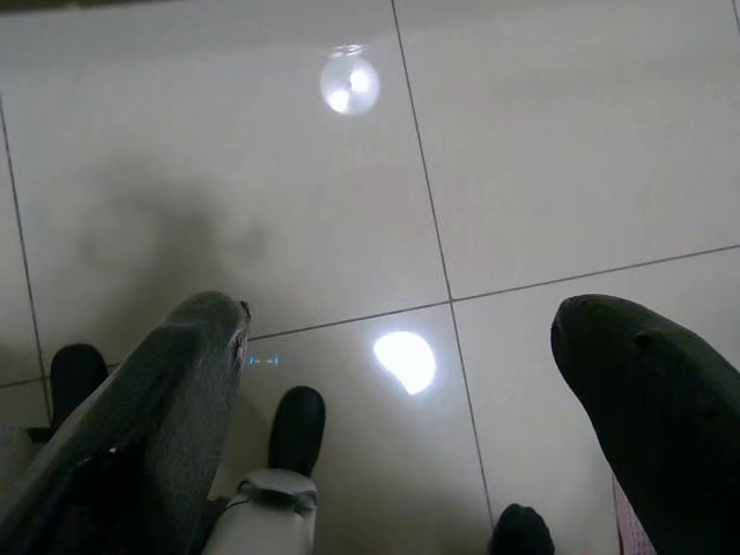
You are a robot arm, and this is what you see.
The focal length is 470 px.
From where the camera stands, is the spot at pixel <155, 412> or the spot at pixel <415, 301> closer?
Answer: That would be the spot at pixel <155, 412>.
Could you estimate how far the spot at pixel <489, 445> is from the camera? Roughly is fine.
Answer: The spot at pixel <489, 445> sits about 68 cm away.
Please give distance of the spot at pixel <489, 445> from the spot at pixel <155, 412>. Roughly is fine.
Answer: About 70 cm, straight-line.
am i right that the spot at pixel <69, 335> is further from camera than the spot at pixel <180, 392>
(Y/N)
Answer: Y
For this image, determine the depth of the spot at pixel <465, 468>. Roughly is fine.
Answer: I'd estimate 68 cm.
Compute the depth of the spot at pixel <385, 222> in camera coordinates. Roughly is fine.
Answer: Around 68 cm.
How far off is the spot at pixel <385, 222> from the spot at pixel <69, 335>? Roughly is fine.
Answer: Around 46 cm, point to point.
